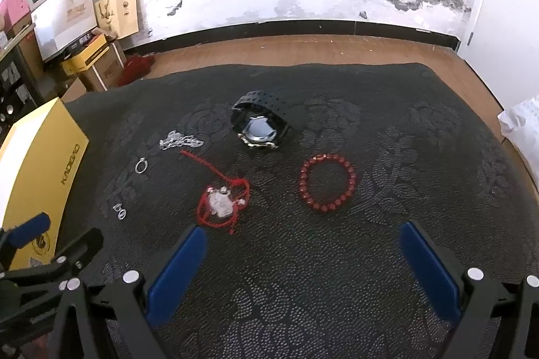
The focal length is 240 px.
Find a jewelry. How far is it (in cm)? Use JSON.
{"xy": [332, 206], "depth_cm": 22.5}
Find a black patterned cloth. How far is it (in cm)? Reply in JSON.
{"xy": [306, 308], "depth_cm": 17.4}
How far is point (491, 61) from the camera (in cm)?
104.0
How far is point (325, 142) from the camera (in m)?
0.28
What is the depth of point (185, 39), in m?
1.34
